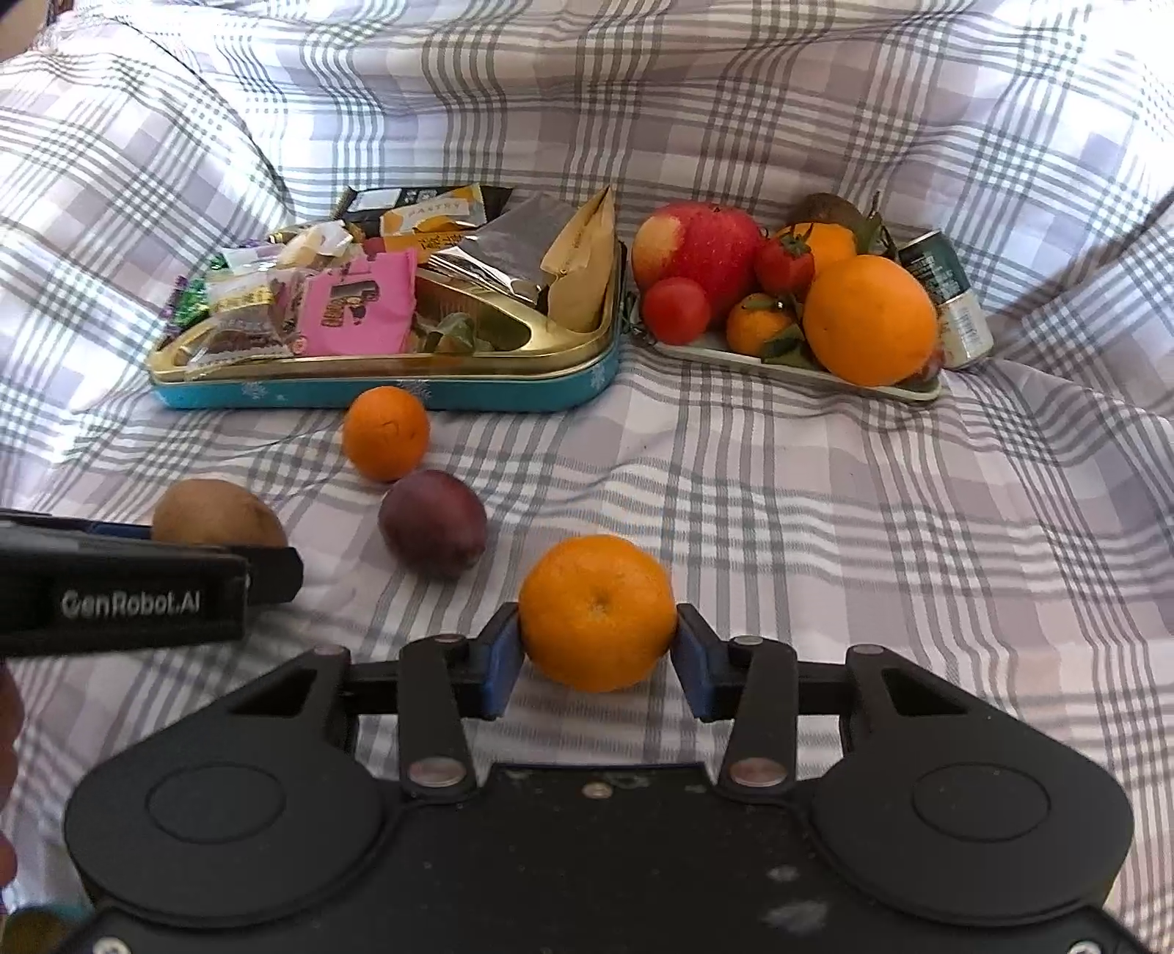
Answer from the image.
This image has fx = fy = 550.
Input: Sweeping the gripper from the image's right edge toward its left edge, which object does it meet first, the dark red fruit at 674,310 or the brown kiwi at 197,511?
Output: the dark red fruit
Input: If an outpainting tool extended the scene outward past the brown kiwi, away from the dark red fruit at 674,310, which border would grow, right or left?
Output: left
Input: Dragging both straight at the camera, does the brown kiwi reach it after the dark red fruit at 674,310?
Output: no
